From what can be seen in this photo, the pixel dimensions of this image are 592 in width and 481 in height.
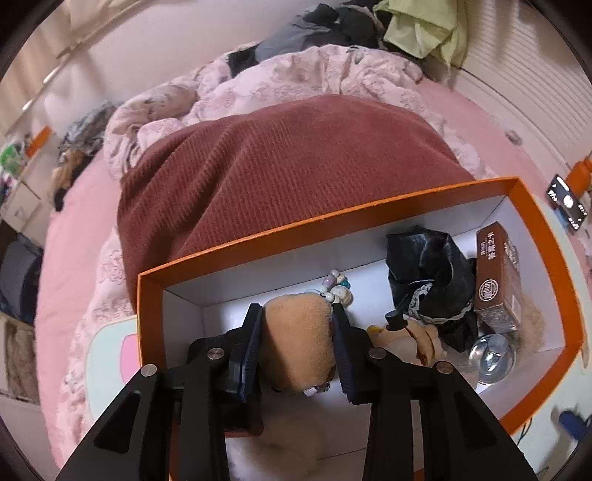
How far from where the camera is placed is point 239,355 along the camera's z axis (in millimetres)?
76

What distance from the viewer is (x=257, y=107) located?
1.041 ft

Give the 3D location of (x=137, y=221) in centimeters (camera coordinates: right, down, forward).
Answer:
(-11.8, -2.2, 14.0)

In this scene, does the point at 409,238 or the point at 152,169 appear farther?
the point at 152,169

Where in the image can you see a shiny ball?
[490, 357]

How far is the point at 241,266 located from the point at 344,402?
100 millimetres

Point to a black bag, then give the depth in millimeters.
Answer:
(429,266), 99 millimeters

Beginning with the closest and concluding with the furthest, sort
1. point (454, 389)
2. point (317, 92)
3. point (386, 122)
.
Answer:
point (454, 389) → point (386, 122) → point (317, 92)

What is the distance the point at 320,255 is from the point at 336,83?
1.207 feet

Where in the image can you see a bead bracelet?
[339, 287]

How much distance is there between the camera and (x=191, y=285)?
116 mm

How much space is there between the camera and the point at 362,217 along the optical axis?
0.10 metres

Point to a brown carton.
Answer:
(498,274)

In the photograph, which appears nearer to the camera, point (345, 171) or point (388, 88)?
point (345, 171)

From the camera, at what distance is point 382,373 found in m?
0.06

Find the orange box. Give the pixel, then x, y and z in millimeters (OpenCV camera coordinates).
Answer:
(333,218), at (16, -14, 95)

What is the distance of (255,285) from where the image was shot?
5.24 inches

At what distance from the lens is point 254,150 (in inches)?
5.87

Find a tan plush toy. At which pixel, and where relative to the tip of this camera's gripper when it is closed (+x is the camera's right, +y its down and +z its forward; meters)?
[300,344], offset (0.002, 0.010, -0.028)

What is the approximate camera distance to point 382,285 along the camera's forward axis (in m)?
0.14

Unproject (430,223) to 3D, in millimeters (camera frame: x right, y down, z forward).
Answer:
(79, -17, 117)

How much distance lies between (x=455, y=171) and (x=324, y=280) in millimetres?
155

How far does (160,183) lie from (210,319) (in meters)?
0.11
